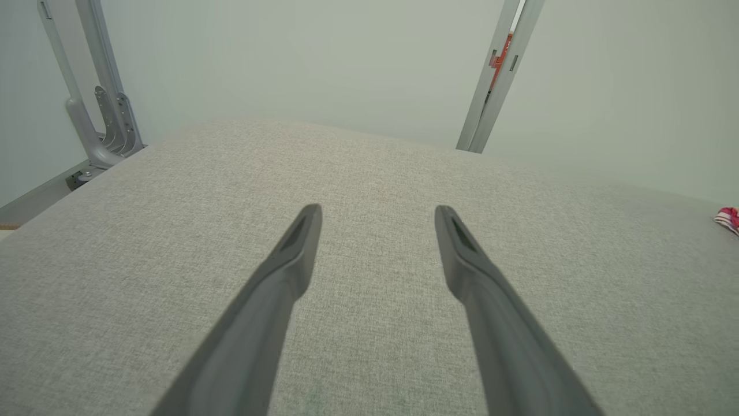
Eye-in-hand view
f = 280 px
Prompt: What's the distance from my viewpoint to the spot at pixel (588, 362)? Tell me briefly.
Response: Close to 7.5 inches.

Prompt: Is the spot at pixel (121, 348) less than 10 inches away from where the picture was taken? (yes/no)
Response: yes

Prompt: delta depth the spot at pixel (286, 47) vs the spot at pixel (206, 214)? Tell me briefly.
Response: About 16.7 inches.

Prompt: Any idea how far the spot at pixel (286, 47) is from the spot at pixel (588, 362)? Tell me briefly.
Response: Looks like 30.4 inches.

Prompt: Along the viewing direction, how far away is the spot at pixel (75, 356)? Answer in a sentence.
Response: The camera is 6.0 inches from the spot at pixel (75, 356).

